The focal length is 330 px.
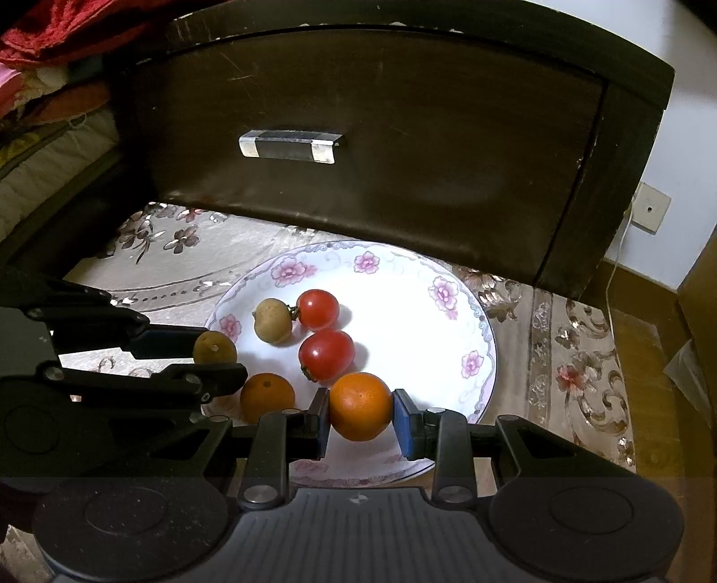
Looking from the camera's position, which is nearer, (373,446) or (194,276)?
(373,446)

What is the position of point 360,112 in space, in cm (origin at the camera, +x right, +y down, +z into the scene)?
(0.0, -15.1, 21.4)

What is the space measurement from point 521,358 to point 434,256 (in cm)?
11.8

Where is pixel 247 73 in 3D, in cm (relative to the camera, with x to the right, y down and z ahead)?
(-9.4, -20.1, 20.9)

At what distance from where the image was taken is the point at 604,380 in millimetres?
201

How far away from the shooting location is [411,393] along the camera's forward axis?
0.20 metres

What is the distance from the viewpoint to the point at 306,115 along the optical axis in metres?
0.23

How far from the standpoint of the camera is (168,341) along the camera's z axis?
0.490 ft

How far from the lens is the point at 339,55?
18.3 cm

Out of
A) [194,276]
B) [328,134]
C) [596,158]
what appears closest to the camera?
[596,158]

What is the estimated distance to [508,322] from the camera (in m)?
0.24

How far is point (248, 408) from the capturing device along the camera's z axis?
166 mm

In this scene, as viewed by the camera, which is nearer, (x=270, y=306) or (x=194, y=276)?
(x=270, y=306)

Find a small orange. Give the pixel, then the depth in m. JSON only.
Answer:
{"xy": [267, 397], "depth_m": 0.167}

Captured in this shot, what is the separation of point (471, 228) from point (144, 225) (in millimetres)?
364

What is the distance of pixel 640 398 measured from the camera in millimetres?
470

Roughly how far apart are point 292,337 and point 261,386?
6.1 cm

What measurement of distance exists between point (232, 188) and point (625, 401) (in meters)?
0.41

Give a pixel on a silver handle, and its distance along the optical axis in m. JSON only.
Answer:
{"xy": [290, 145], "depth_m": 0.233}

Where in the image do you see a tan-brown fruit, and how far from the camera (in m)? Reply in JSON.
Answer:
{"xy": [273, 321], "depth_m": 0.207}
